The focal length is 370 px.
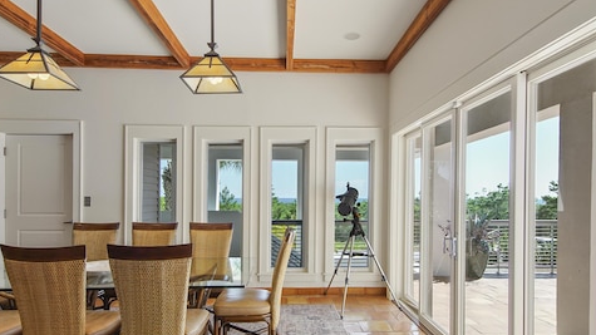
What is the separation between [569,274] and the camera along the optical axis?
1.81 m

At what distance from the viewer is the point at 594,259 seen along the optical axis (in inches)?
64.6

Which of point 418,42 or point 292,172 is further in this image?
point 292,172

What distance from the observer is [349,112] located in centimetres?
458

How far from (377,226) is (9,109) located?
462cm

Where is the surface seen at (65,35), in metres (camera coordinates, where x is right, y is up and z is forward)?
(-2.36, 1.33, 3.89)

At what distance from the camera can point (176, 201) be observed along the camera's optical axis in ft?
14.7

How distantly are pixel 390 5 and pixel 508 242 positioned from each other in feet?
6.96

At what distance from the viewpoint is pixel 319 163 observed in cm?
454

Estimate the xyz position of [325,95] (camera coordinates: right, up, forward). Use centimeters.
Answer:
(34, 87, 458)

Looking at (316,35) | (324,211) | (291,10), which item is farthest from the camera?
(324,211)

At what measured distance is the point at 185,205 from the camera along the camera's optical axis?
4.49m

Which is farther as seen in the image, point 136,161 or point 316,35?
point 136,161

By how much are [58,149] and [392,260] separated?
4.26 m

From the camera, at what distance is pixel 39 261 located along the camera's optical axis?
1.89 meters

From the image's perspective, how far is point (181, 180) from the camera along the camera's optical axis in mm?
4509

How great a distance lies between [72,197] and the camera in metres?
4.51

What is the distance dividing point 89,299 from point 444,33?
3479 millimetres

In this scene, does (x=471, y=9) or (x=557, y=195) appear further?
(x=471, y=9)

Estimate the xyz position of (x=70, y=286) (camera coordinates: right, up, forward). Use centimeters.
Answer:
(-118, -62, 193)

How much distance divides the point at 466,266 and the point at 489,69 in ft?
4.74

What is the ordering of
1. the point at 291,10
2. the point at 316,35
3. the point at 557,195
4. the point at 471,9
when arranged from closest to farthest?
the point at 557,195 → the point at 471,9 → the point at 291,10 → the point at 316,35

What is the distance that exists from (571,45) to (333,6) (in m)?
1.93
